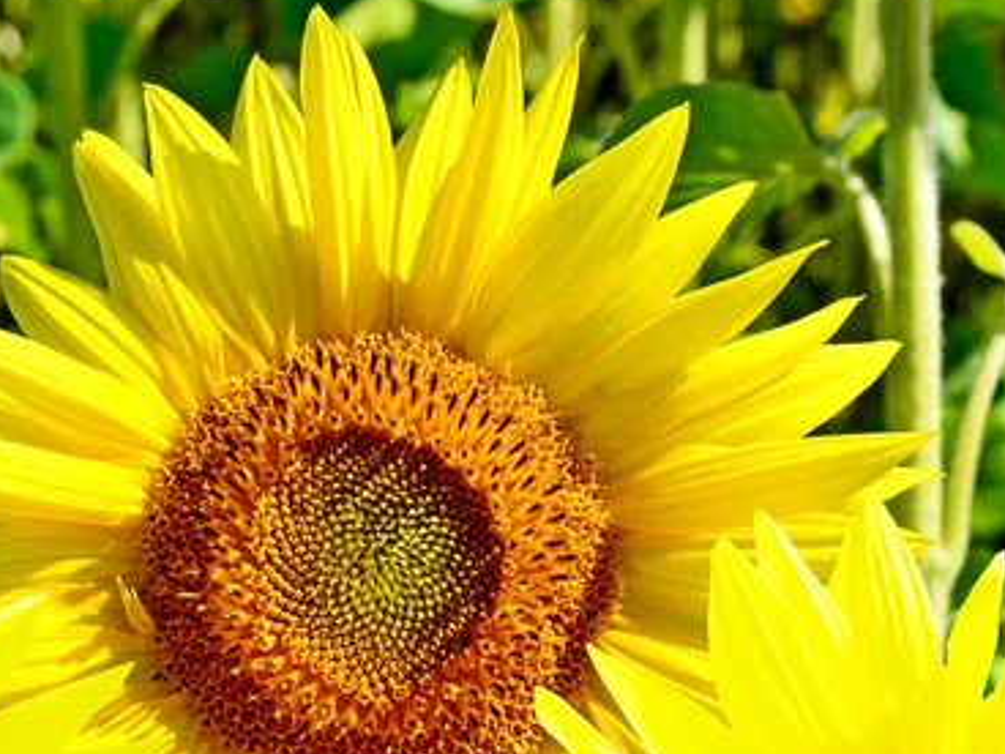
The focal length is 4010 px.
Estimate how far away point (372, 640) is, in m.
0.849
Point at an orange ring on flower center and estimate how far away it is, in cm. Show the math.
Location: (375, 564)
Endpoints: (146, 569), (610, 558)
Apparent span = √((610 - 146)² + (569 - 558)²) = 464 px
Actual span ≈ 9.8 cm
Depth = focal length · actual span / apparent span = 4010 · 9.8 / 464 = 84.7 cm
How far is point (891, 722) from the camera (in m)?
0.789
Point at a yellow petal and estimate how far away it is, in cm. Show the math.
Location: (348, 181)
Endpoints: (323, 12), (359, 331)
Apparent span = √((359 - 323)² + (331 - 12)²) = 321 px
Actual span ≈ 6.7 cm
Depth = focal length · actual span / apparent span = 4010 · 6.7 / 321 = 83.7 cm
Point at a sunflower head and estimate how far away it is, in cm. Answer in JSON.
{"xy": [367, 504], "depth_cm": 85.4}
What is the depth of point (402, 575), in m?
0.853
